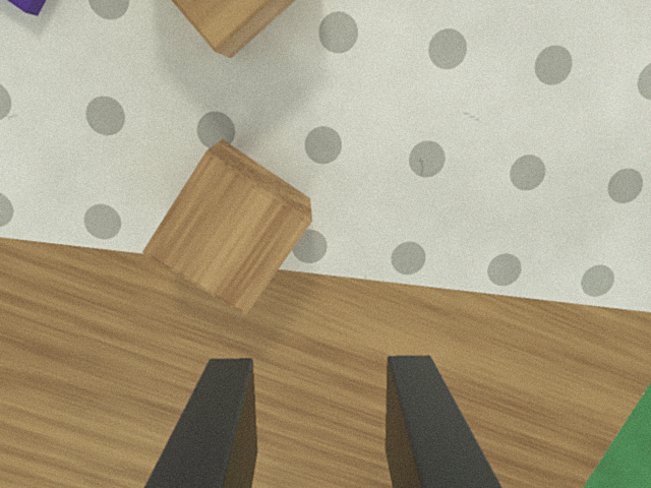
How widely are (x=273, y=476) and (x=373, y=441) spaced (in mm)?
42

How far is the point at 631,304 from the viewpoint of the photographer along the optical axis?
0.202 meters

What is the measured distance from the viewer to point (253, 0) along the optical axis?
0.134 m

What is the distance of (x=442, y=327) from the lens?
0.202 m

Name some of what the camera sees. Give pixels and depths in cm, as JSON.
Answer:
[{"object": "block", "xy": [231, 227], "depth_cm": 15.2}]

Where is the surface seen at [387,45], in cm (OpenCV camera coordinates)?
(1.9, -6.3, 17.3)

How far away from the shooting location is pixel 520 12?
0.172 metres

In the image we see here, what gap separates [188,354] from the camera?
20.0cm

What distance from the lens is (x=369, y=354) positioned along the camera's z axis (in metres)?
0.203

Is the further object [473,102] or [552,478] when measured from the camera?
[552,478]

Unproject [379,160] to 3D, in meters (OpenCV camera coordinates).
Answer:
(0.018, -0.028, 0.183)

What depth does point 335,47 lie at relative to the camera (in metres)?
0.172

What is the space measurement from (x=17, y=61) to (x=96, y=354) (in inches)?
4.00

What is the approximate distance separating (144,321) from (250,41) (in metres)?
0.103

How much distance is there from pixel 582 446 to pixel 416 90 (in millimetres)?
156

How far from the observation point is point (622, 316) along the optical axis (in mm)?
204

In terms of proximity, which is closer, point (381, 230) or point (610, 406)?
point (381, 230)
